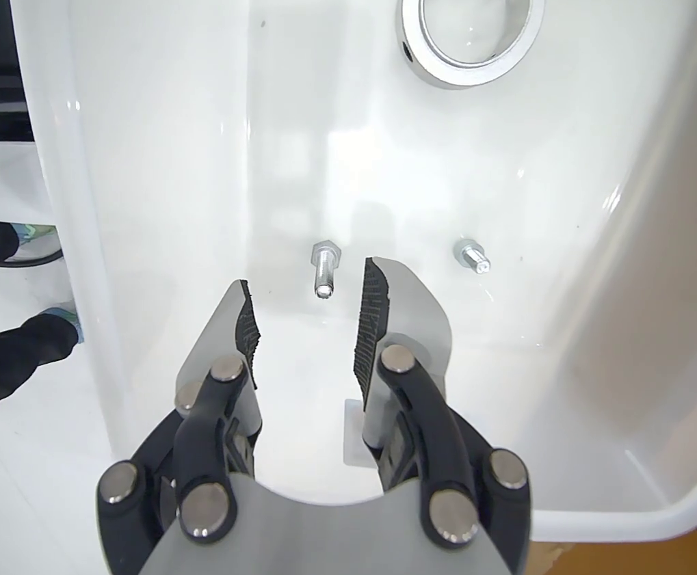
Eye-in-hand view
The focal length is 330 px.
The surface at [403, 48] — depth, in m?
0.124 meters
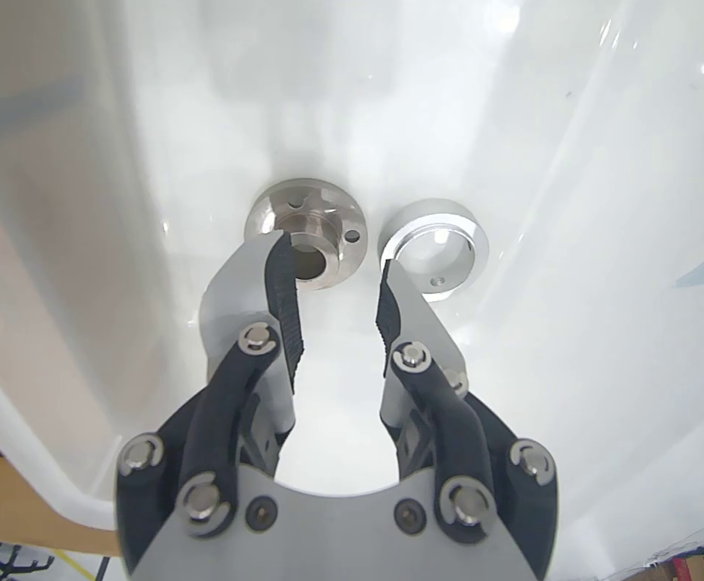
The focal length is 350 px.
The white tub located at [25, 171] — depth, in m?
0.086 meters
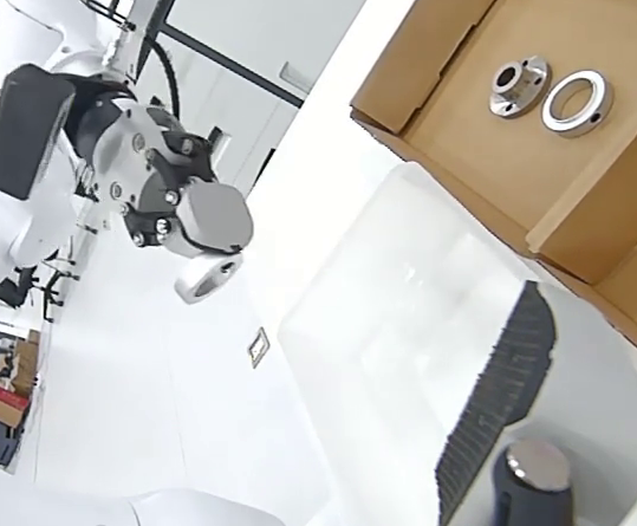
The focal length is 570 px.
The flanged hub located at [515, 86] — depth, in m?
0.523 meters
